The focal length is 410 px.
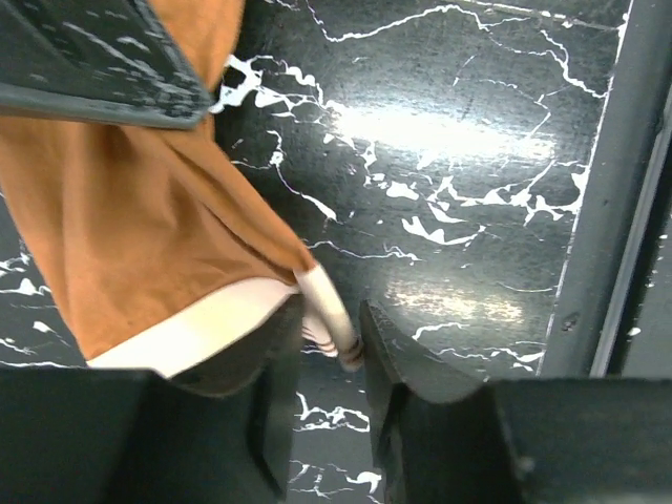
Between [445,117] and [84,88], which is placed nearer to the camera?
[84,88]

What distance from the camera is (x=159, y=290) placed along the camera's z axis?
0.597 feet

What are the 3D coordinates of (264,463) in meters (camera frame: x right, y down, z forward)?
(-0.012, 0.034, 0.067)

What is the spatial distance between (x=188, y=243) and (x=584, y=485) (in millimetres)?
170

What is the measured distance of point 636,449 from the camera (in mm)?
31

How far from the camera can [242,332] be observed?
0.602ft

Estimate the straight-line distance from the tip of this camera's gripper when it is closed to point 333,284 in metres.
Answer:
0.054

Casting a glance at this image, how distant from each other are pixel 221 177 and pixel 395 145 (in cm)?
10.0

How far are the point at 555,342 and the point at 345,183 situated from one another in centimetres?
13.8

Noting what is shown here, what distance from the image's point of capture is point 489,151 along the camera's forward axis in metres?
0.192

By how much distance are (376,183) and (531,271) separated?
0.090 meters

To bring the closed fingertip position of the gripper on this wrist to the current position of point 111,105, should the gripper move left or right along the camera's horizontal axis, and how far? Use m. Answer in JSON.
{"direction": "left", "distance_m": 0.051}

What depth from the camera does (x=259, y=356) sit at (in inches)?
3.54

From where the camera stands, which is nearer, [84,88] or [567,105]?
[84,88]

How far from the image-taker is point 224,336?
0.184 metres

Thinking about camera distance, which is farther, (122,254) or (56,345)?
(56,345)

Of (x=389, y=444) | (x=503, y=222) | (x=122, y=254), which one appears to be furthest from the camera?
(x=503, y=222)

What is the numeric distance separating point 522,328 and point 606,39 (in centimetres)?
14.0

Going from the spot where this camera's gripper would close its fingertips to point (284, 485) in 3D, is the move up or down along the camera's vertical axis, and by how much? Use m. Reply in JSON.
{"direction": "down", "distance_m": 0.035}

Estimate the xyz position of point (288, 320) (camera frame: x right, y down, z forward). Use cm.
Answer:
(-1.4, 1.8, 11.6)

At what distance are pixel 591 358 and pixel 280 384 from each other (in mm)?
201

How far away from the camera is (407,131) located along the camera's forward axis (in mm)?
190

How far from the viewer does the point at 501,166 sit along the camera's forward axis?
0.634 feet

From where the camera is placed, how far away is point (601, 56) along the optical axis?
0.184 meters

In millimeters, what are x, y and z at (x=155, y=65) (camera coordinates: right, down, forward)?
(-47, -49, 104)

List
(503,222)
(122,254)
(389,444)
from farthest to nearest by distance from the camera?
1. (503,222)
2. (122,254)
3. (389,444)

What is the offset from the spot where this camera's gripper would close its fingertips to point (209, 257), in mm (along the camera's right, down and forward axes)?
(-54, -18, 29)
